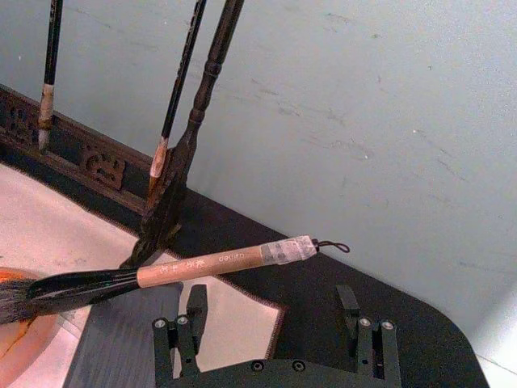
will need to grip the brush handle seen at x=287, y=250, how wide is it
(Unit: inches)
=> 0.5
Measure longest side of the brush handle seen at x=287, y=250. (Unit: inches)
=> 4.5
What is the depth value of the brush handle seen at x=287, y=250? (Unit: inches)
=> 7.7
